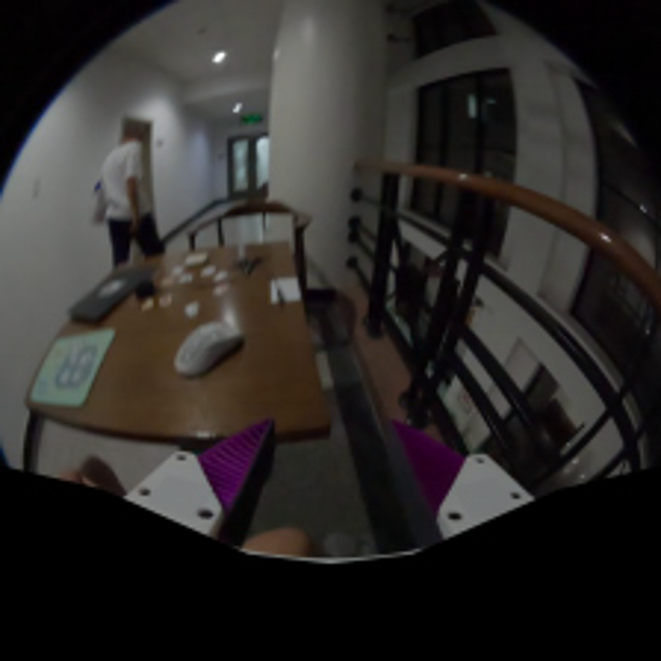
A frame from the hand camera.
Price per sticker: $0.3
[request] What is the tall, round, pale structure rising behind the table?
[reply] A pillar
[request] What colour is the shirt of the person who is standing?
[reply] White
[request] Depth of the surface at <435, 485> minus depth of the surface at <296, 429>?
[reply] Approximately -21.2 cm.
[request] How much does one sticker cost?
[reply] $0.3
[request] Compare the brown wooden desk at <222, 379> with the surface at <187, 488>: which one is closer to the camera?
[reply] The surface at <187, 488>.
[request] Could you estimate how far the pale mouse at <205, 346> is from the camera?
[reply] Approximately 35.6 cm.
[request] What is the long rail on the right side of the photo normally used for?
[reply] Stopping people from falling
